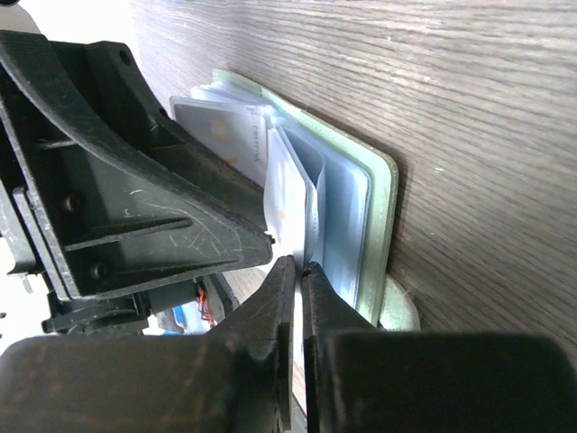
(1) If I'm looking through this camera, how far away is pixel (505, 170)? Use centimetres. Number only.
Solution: 8.4
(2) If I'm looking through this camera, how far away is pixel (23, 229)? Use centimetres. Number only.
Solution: 15.3
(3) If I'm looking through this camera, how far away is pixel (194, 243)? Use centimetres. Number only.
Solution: 16.1
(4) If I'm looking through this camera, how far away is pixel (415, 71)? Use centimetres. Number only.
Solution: 10.1
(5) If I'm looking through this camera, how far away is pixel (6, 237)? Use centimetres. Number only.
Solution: 15.6
